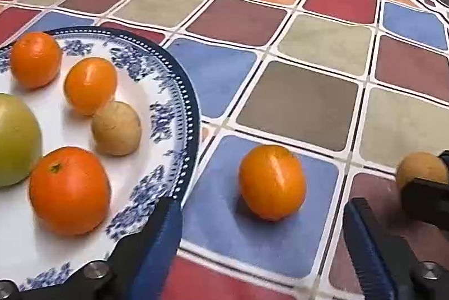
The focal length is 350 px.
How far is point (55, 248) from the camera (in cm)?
13.0
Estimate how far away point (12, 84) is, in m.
0.200
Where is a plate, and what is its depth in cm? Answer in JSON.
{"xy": [18, 250], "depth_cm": 12.7}
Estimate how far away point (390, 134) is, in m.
0.201
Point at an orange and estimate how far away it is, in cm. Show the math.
Location: (270, 174)
Opposite edges: (255, 148), (288, 215)
Size in pixels = sqrt((288 - 255)**2 + (215 - 148)**2) = 75 px
Real size ~ 3.3 cm
Distance = focal length * real size / size in pixels = 350 * 3.3 / 75 = 15.4 cm
